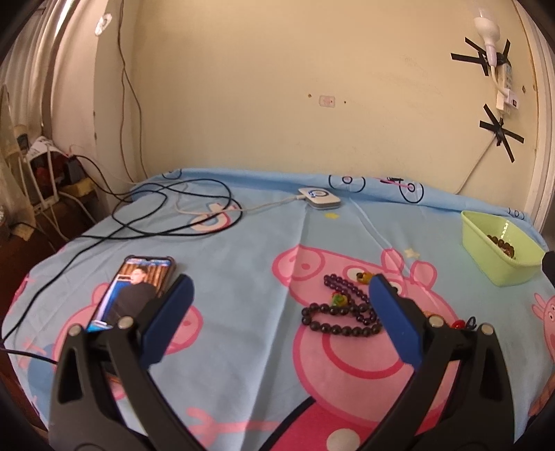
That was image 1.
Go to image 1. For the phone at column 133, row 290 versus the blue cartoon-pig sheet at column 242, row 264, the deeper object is the blue cartoon-pig sheet.
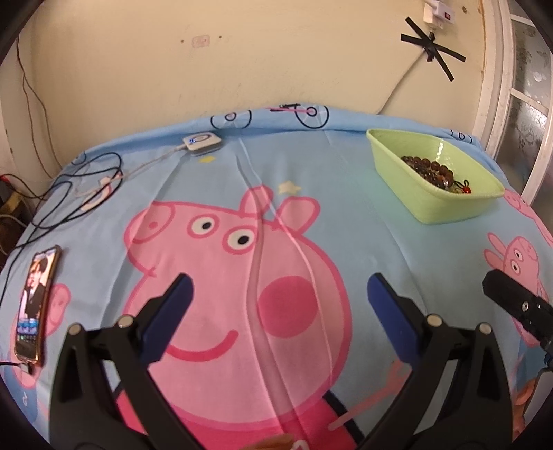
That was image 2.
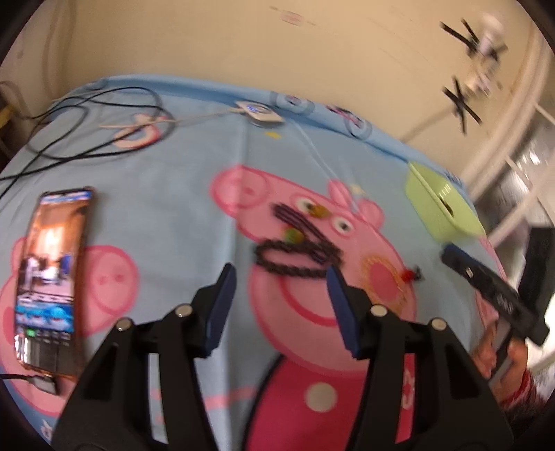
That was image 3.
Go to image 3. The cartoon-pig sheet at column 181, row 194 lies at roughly 18 cm from the camera.
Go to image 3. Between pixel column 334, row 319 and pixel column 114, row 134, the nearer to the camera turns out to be pixel column 334, row 319.
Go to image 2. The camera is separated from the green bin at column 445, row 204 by 16 cm.
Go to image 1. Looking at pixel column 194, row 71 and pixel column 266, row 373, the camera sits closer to pixel column 266, row 373.
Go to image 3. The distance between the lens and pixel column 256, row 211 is 20 cm.
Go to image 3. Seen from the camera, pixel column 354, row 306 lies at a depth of 8 cm.
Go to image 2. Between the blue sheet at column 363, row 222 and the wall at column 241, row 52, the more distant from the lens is the wall.
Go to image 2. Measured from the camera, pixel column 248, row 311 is 14 cm away.
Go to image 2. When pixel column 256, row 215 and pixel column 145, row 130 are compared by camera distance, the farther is pixel column 145, row 130.
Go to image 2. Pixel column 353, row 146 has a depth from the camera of 34 cm.
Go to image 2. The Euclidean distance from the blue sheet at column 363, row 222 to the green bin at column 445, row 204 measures 9 cm.
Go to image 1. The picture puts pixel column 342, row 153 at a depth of 45 cm.
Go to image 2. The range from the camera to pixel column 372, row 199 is 23 cm.
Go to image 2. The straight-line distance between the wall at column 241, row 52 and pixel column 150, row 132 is 25 cm.
